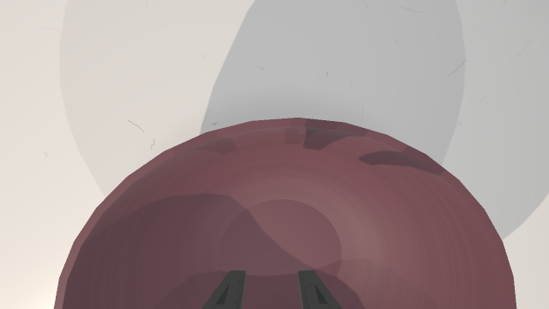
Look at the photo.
Can you tell if the surface at (334, 273) is closer to the camera than the surface at (219, 6)?
no
camera to the bowl @ (288, 224) distance pls
Use inches.
Measured from the camera, the bowl @ (288, 224) is 7.9 inches away.
ok so the surface at (211, 261) and the surface at (135, 274), which one is further away from the camera in this shot
Between the surface at (135, 274) and the surface at (211, 261), the one that lies farther from the camera is the surface at (211, 261).
which one closer to camera, the surface at (54, 30) or the surface at (217, 151)?
Of the surface at (54, 30) and the surface at (217, 151), the camera is closer to the surface at (217, 151).
Next, the distance between the bowl @ (288, 224) and the surface at (219, 6). Use inches.
Between the bowl @ (288, 224) and the surface at (219, 6), the distance is 5.0 inches.
Give the 3D distance separating the surface at (54, 30) and the surface at (135, 274). Use inches.
The vector from the surface at (54, 30) to the surface at (135, 274) has a length of 5.2 inches.
Compute the depth of the surface at (140, 230) in camera coordinates. Use inches.
In camera coordinates, the surface at (140, 230) has a depth of 6.4 inches.
Based on this photo, what's the distance between the surface at (211, 261) and the surface at (217, 151)? Use inches.
Taking depth into account, the surface at (211, 261) and the surface at (217, 151) are 3.3 inches apart.
